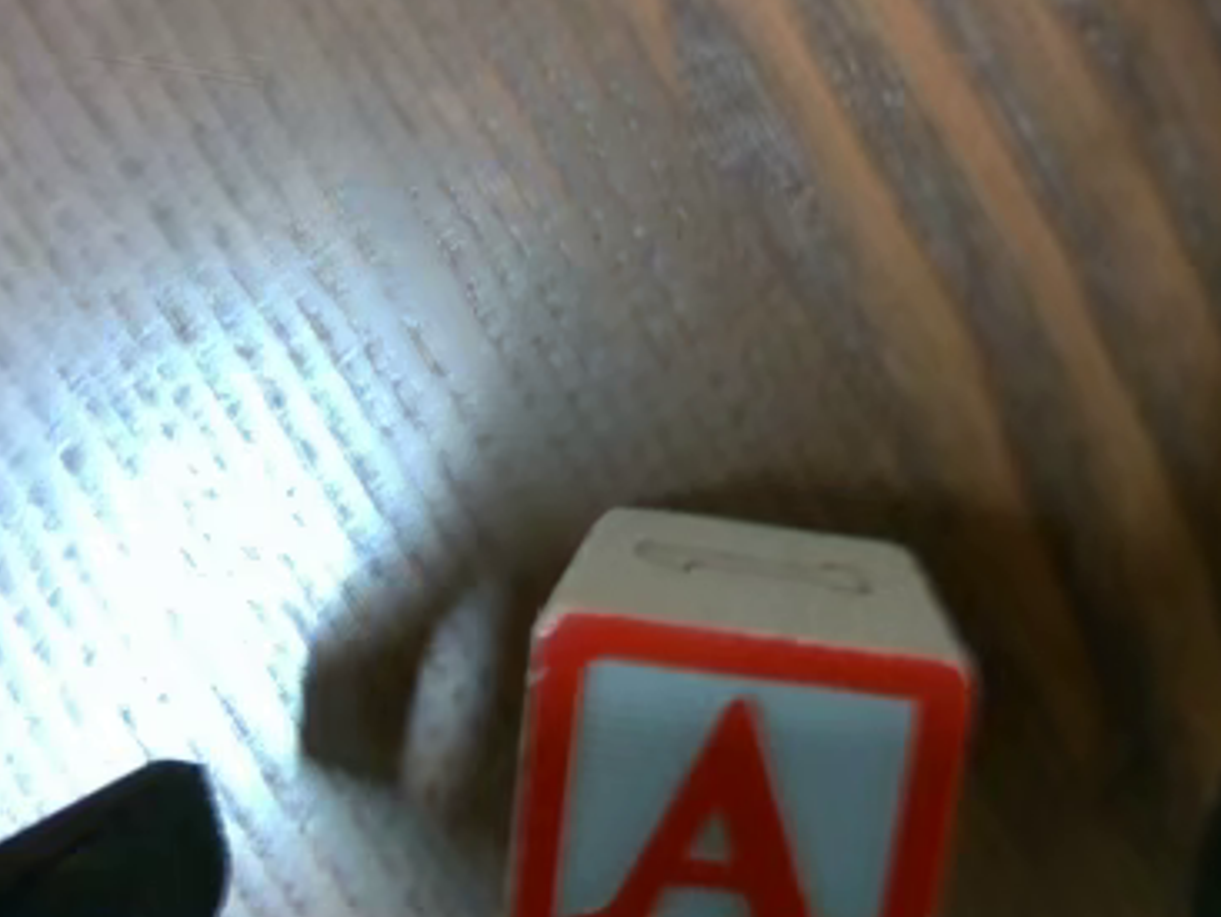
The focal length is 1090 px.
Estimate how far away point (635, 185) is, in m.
0.10
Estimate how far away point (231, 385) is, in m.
0.10
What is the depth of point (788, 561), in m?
0.09
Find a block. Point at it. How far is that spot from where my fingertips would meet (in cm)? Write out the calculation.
Where the fingertips would meet: at (688, 825), depth ≈ 9.5 cm
Block: at (745, 725), depth ≈ 7.6 cm
Forward = object depth - fingertip depth = 7.6 - 9.5 = -1.9 cm
Right of the fingertips ≈ 0.4 cm
Down from the fingertips ≈ -1.4 cm
Straight-line distance = sqrt(forward^2 + right^2 + down^2) = sqrt((-1.9)^2 + 0.4^2 + (-1.4)^2) = 2.4 cm
